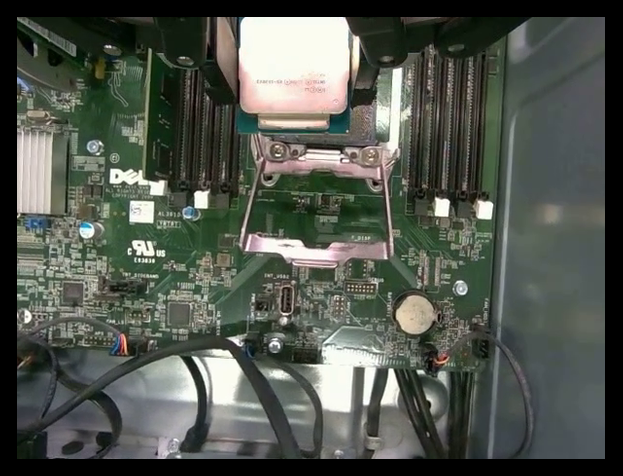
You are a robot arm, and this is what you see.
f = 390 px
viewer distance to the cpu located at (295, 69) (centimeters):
14.4
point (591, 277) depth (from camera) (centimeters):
13.2
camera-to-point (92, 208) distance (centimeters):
20.4
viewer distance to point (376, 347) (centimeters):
20.3
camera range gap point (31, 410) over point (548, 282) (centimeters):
6.4
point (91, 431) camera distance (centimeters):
22.5
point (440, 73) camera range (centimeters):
19.7
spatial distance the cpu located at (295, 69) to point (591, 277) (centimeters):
13.0
